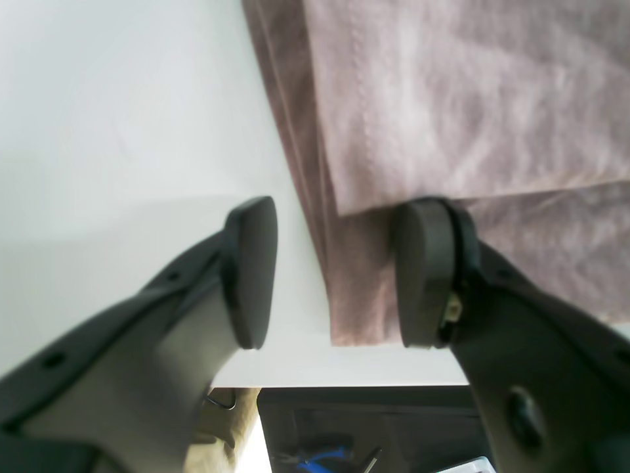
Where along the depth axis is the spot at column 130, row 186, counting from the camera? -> 15.9 centimetres from the camera.
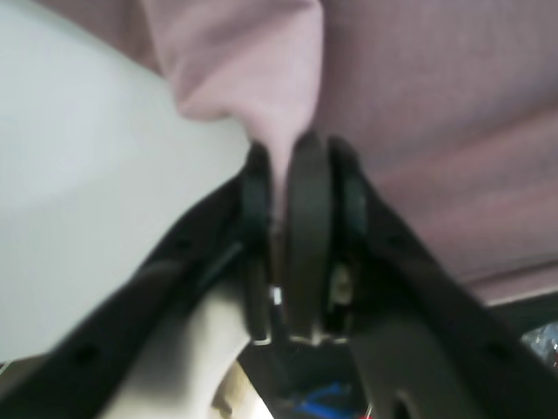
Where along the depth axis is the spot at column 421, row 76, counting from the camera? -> 13.5 centimetres from the camera.
